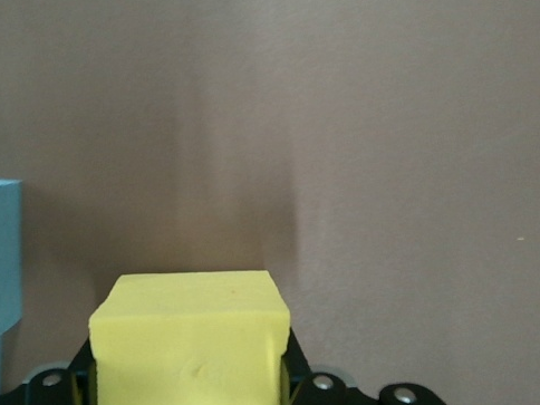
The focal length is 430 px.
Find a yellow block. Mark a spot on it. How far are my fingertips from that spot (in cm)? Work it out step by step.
Where the fingertips would meet: at (194, 356), depth ≈ 16.4 cm
Yellow block: at (190, 345), depth ≈ 12.5 cm
Forward = object depth − fingertip depth = 12.5 − 16.4 = -3.9 cm
Right of the fingertips ≈ 0.1 cm
Down from the fingertips ≈ -1.8 cm
Distance = √(forward² + right² + down²) = √((-3.9)² + 0.1² + (-1.8)²) = 4.3 cm
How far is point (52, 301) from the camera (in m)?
0.188
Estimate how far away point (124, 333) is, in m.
0.125
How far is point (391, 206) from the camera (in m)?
0.186
